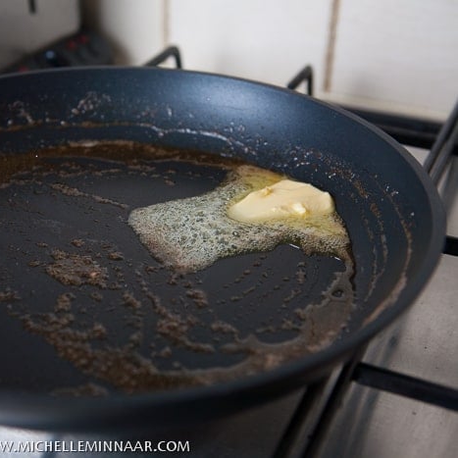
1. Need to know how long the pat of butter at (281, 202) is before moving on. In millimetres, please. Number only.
45
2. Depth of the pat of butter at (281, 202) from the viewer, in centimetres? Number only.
45.2
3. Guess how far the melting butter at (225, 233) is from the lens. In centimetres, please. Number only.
44.4
